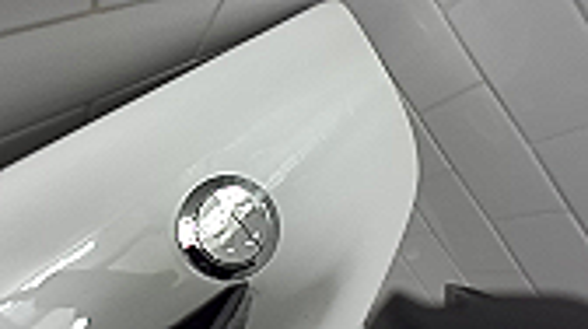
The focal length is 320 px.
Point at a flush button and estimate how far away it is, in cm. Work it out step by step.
Location: (229, 225)
Edges: (176, 227), (278, 227)
Size in the image = 278 − 176 = 102 px
Physical size ≈ 6.0 cm
Depth = focal length × physical size ÷ size in the image = 320 × 6.0 ÷ 102 = 18.8 cm
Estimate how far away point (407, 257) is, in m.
0.490
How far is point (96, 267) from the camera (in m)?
0.148
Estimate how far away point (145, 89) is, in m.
0.223
